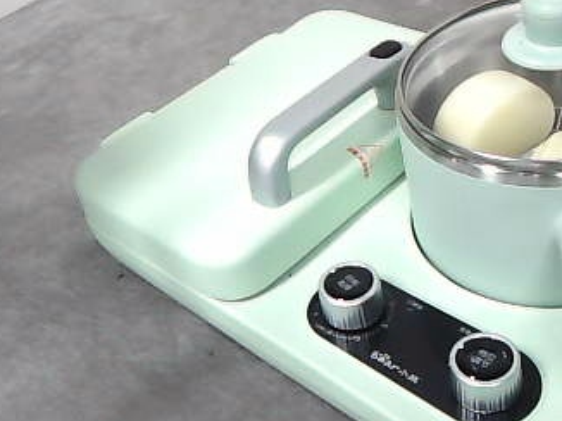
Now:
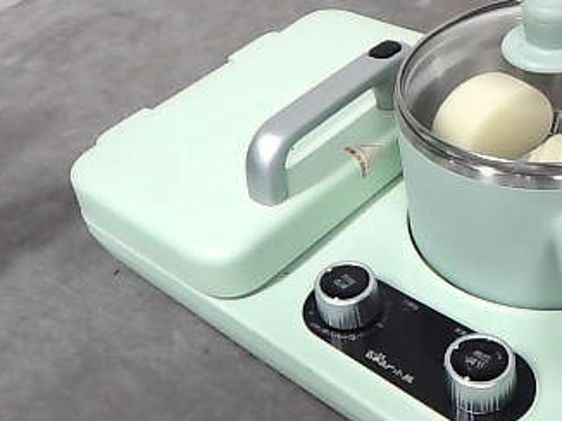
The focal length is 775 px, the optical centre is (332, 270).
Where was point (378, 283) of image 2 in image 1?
[381, 284]
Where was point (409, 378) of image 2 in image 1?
[414, 378]
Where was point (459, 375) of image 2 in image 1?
[464, 374]
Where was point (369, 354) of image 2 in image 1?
[374, 355]
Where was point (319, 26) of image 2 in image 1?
[320, 27]
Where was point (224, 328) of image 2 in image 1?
[229, 330]
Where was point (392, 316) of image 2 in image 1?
[396, 316]
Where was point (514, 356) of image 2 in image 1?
[519, 354]
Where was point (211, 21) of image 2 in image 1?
[211, 24]
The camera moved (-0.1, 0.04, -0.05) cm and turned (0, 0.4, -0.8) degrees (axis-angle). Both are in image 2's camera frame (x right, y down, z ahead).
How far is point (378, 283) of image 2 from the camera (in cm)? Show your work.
Match in image 1: (381, 284)
Lens distortion: small
Corrected for the turn = (381, 284) rotated by (0, -0.4, 0.8) degrees = (375, 285)
Parallax in x = 375 − 378 = -3 px, too small to triangulate
Depth ≈ 42.5 cm
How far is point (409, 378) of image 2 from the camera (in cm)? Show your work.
Match in image 1: (414, 378)
Lens distortion: small
Corrected for the turn = (414, 378) rotated by (0, -0.4, 0.8) degrees = (407, 379)
Parallax in x = 407 − 409 = -2 px, too small to triangulate
Depth ≈ 37.7 cm
